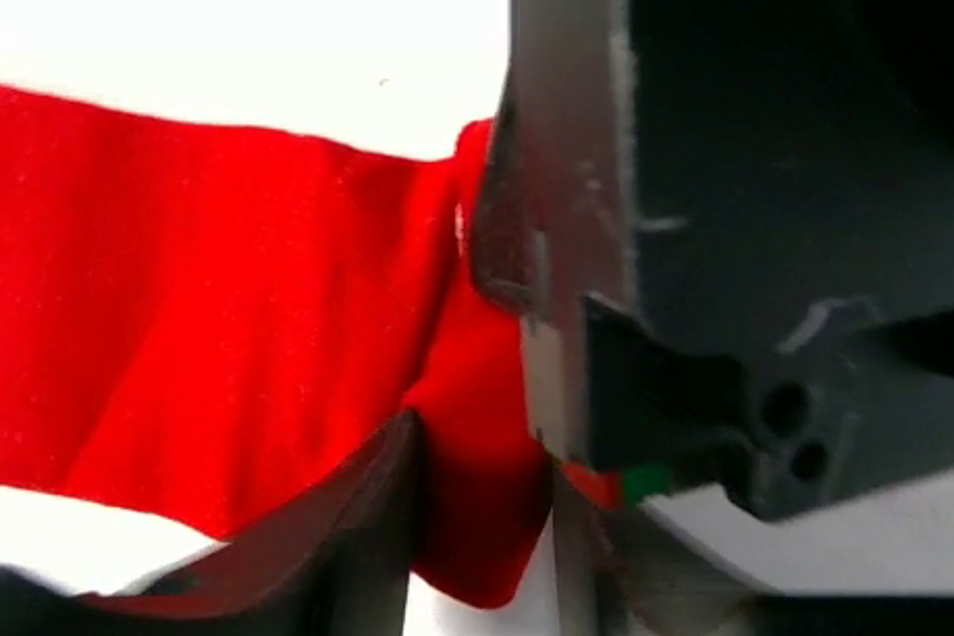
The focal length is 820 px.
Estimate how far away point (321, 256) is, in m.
0.153
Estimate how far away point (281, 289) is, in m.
0.155
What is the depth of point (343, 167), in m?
0.154
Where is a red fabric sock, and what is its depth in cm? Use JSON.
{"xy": [119, 308], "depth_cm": 16.3}
